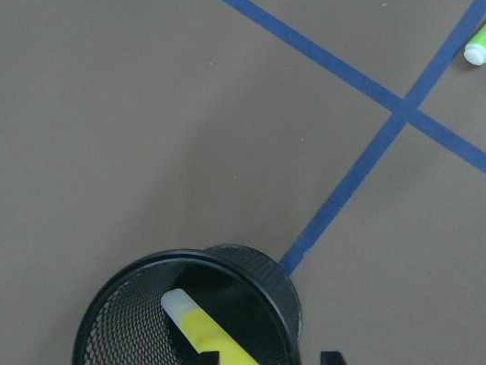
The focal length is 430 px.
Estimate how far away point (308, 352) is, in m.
0.243
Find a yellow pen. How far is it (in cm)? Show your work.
Pixel: (209, 329)
Endpoints: (194, 348), (217, 323)
Size in pixels = √((217 − 194)² + (348 − 323)²) = 34 px
Actual size ≈ 1.6 cm
Distance from the camera = focal length × actual size ÷ size in pixels = 430 × 1.6 ÷ 34 = 20.2 cm
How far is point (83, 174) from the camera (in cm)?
28.6
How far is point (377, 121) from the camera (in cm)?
25.7
